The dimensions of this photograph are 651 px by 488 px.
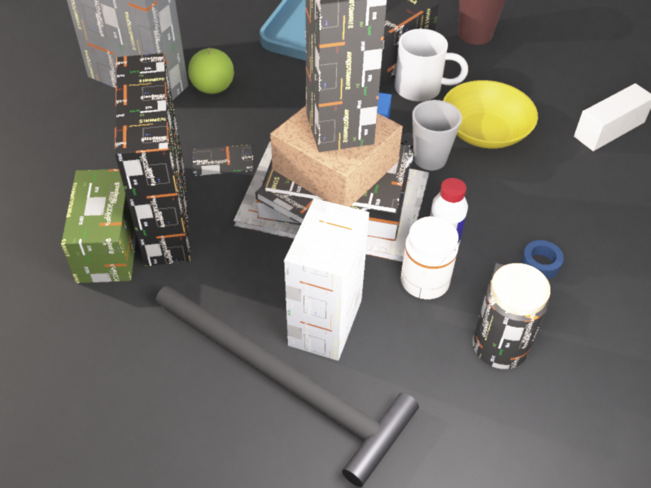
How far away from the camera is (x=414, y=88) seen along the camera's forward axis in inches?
46.64

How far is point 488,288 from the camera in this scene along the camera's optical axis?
0.842 metres

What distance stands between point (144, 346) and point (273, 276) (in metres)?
0.182

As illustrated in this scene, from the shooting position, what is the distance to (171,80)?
117.0 centimetres

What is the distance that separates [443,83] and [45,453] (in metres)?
0.774

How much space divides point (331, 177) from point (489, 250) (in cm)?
23.9

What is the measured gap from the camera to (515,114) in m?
1.164

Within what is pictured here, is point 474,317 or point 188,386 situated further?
point 474,317

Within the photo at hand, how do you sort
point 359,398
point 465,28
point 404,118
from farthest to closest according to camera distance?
point 465,28 > point 404,118 > point 359,398

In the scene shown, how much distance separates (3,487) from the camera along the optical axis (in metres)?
0.800

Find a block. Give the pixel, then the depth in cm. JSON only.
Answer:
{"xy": [613, 116], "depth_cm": 110.9}

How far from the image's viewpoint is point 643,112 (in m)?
1.151

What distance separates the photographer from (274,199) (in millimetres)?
987

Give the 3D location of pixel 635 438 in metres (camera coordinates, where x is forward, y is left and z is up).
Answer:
(0.845, -0.339, -0.213)

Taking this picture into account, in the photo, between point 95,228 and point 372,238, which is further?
point 372,238

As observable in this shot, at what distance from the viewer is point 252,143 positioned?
1.136 m

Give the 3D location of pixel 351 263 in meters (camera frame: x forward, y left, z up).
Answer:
(0.810, -0.028, -0.020)

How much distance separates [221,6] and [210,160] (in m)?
0.387

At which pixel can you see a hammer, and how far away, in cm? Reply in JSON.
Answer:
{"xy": [303, 387], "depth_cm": 85.2}
